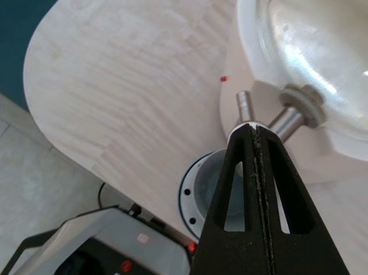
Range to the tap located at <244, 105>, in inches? 6.6 in
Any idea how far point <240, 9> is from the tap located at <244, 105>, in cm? 8.2 cm
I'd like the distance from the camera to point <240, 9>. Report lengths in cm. 21.1 cm
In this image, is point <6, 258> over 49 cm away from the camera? Yep
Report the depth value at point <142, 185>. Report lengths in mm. 432 mm
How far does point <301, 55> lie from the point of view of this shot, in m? 0.199 m
